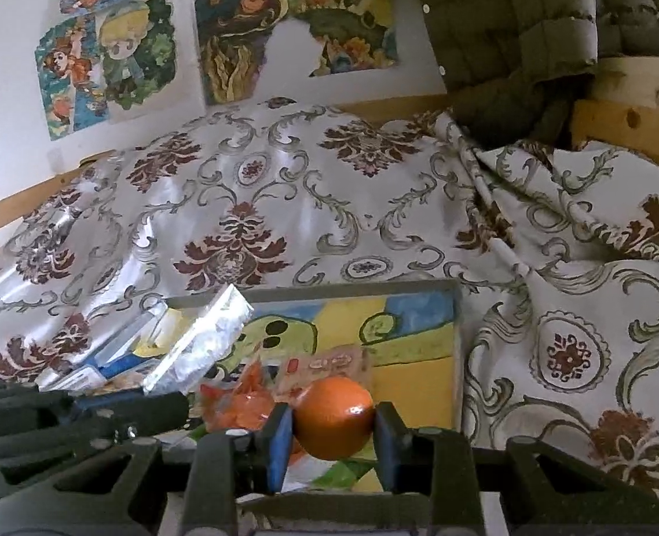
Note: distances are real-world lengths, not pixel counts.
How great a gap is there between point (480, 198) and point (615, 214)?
23.7 centimetres

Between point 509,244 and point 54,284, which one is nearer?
point 509,244

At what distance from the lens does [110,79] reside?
3.525 feet

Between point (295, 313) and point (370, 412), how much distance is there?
0.31 m

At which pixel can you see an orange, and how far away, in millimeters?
(334, 418), 138 millimeters

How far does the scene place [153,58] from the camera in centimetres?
105.2

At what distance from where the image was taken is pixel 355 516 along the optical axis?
206mm

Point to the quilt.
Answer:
[269, 210]

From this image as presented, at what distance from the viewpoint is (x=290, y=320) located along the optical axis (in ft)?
1.47

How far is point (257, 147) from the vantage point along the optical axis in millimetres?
731

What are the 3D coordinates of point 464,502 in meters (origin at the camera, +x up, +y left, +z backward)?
(-0.039, -0.023, -0.063)

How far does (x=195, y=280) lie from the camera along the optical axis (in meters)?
0.58

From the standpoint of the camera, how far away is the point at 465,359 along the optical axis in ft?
0.97

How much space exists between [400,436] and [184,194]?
25.85 inches

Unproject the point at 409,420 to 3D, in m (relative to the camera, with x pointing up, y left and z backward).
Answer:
(-0.106, -0.056, -0.284)

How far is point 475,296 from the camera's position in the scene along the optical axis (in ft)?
1.23

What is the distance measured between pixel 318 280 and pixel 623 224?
1.143 feet

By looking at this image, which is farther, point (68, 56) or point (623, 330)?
point (68, 56)

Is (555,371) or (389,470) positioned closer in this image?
(389,470)
